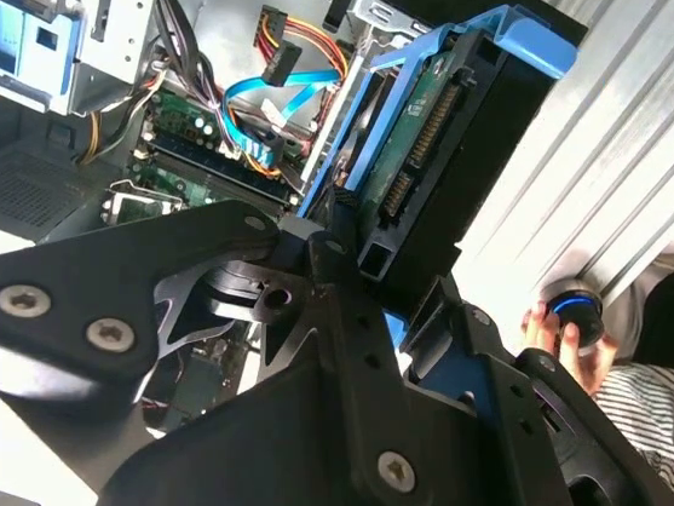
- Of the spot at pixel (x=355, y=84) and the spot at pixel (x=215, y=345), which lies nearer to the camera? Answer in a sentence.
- The spot at pixel (x=355, y=84) is closer to the camera.
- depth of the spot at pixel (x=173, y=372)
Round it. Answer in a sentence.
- I'd say 47 cm.
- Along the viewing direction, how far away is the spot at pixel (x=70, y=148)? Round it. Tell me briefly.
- Roughly 47 cm from the viewpoint.
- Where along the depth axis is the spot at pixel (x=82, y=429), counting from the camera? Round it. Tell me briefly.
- Approximately 7 cm.
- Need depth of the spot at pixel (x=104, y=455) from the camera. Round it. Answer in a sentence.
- The camera is 6 cm from the spot at pixel (x=104, y=455).
